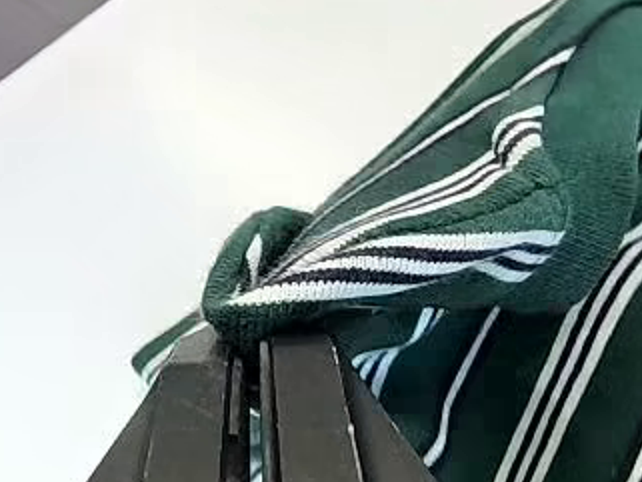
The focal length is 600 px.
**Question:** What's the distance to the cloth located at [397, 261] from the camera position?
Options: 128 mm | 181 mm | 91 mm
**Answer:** 91 mm

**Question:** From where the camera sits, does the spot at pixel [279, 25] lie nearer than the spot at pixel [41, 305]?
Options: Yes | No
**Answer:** No

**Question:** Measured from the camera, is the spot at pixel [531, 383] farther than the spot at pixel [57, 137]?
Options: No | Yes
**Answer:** No

